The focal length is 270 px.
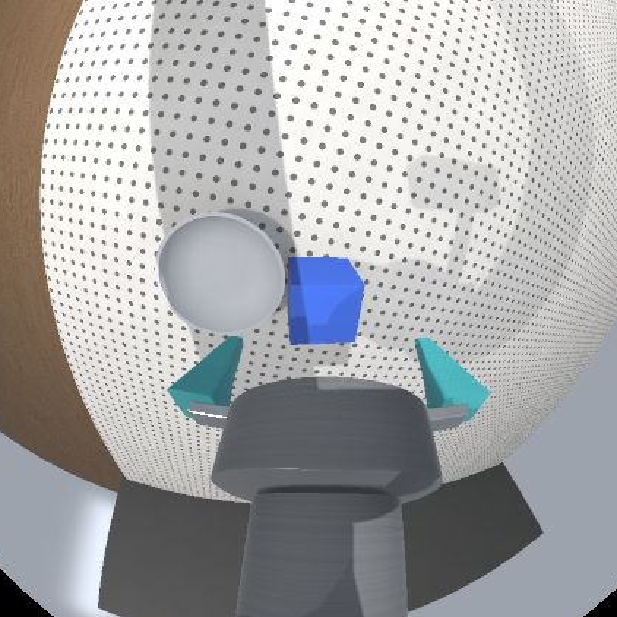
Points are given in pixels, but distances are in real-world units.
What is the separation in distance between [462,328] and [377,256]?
155 millimetres

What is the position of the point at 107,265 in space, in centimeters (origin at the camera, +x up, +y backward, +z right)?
(3.2, -20.2, -18.7)

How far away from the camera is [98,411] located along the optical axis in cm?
31.4

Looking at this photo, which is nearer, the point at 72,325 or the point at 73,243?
the point at 73,243

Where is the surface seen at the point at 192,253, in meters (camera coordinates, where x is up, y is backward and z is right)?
(0.042, -0.203, -0.094)

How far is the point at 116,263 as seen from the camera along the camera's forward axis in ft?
0.67

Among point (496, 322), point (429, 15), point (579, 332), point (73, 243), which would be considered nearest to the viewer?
point (429, 15)

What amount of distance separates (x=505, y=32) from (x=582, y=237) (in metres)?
0.31

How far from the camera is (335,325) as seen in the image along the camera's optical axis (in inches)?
7.78

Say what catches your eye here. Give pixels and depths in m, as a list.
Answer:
- bowl (220, 274): 0.216 m
- block (323, 300): 0.185 m

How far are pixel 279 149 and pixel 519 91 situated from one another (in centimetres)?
25.1

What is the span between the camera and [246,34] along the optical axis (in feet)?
0.39

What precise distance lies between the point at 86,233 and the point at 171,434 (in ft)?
0.98

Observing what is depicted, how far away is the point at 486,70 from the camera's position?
137mm

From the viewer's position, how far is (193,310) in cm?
22.0

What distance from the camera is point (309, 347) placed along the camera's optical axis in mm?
272

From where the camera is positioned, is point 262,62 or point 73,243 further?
point 73,243

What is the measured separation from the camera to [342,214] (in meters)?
0.20
